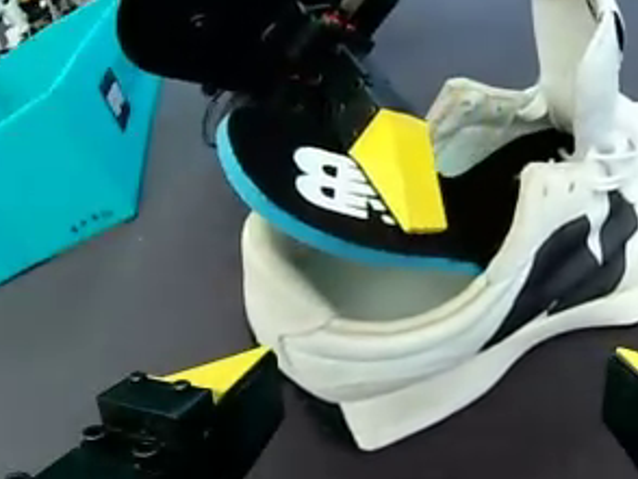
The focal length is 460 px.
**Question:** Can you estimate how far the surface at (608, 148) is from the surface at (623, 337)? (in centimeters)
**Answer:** About 10.7 cm

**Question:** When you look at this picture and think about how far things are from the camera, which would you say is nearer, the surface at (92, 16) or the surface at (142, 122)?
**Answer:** The surface at (142, 122)

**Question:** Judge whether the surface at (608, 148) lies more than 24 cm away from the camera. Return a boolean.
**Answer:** False

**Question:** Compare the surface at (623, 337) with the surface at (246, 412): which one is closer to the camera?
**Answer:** The surface at (246, 412)

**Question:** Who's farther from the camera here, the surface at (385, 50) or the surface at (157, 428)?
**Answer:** The surface at (385, 50)

